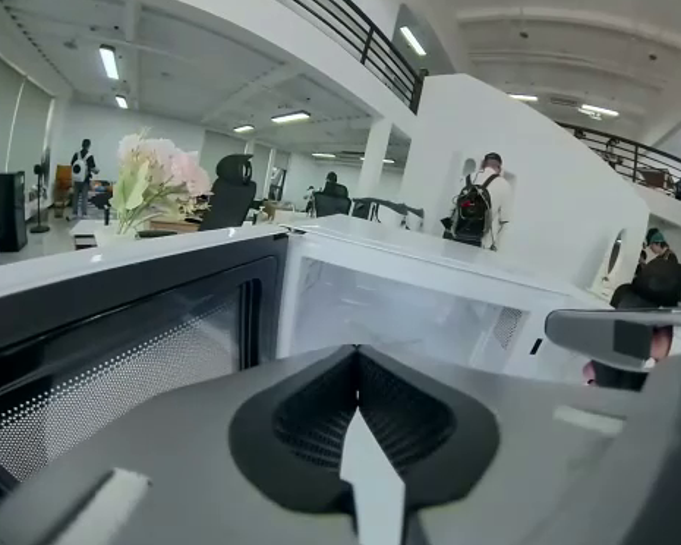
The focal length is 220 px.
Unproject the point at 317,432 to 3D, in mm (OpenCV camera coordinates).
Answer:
(-10, 64, 80)

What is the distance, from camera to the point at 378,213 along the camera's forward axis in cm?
246.4

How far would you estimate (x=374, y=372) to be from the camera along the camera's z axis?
0.300 feet

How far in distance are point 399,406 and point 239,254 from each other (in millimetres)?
147

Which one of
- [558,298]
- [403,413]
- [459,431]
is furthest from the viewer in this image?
[558,298]

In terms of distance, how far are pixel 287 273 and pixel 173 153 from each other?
0.748 feet

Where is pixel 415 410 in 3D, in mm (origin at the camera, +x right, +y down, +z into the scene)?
(26, 50, 71)

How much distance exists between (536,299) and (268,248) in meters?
0.284

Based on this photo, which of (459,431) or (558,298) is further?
(558,298)

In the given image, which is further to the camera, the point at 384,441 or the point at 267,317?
the point at 267,317

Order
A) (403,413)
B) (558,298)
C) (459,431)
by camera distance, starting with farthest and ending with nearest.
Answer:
(558,298) → (403,413) → (459,431)

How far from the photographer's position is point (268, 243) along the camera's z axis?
7.76 inches

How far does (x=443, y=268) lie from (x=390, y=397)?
0.156m

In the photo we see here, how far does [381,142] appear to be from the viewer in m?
2.733

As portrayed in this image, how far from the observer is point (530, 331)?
0.203m

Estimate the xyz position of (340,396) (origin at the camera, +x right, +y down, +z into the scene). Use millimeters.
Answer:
(-1, 55, 93)

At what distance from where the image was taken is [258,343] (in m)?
0.235

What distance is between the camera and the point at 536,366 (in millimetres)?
214

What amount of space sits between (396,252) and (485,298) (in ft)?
0.353

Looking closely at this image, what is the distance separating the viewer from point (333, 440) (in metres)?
0.088

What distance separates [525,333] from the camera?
0.208m

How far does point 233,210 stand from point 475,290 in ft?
3.434
